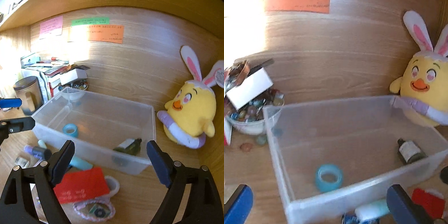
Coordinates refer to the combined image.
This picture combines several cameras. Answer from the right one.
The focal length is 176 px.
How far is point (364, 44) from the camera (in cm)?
33.8
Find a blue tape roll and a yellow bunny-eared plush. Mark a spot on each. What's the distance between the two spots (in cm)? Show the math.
Blue tape roll: at (329, 177), depth ≈ 24.7 cm
Yellow bunny-eared plush: at (430, 96), depth ≈ 30.7 cm
Gap in the image plane ≈ 26.0 cm
Depth gap = 30.7 - 24.7 = 6.0 cm
Total distance = √(gap in the image plane² + depth gap²) = √(26.0² + 6.0²) = 26.7 cm
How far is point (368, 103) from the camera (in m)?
0.306
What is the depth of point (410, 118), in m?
0.299
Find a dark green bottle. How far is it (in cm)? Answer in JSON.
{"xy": [409, 151], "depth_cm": 25.2}
